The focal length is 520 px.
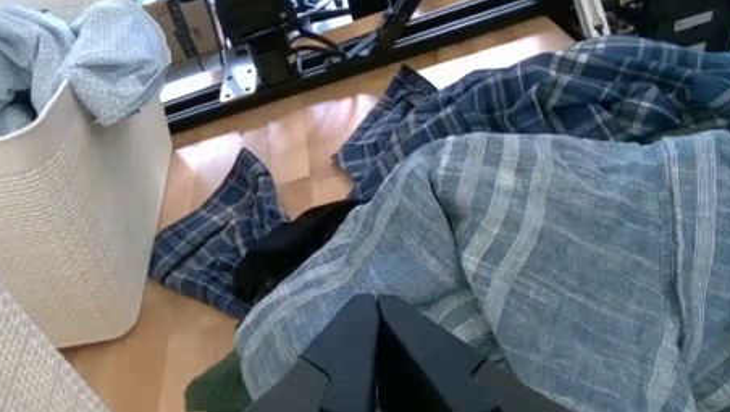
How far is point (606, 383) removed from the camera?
215 mm

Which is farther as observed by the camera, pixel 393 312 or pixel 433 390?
pixel 393 312

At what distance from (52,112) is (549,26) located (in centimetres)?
57.3

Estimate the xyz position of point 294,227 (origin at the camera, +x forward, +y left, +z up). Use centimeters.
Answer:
(44.3, 6.1, -1.8)

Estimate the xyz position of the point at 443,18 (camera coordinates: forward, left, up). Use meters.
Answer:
(0.720, -0.102, 0.249)

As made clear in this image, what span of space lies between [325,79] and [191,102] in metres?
0.199

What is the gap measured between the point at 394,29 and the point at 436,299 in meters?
0.507

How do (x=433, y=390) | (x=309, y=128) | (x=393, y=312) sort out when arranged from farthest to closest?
(x=309, y=128) → (x=393, y=312) → (x=433, y=390)

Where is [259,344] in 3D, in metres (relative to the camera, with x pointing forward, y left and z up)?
(0.261, 0.054, -0.071)

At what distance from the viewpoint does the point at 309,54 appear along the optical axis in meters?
0.731

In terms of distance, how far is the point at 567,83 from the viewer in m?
0.390

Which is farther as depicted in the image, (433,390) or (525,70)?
(525,70)

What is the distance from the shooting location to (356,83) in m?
0.687

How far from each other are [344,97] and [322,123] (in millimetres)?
56

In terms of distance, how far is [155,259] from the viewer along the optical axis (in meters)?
0.491

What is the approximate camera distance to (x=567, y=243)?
0.225 metres

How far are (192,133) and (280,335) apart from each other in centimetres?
49.7

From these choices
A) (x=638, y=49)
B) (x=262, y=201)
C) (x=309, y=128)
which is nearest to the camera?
(x=638, y=49)

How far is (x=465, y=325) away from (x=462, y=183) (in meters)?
0.063

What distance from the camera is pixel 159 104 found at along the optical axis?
616 mm

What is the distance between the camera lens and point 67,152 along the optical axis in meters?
0.343

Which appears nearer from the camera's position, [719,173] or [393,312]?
[393,312]

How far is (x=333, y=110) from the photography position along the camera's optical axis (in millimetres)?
647
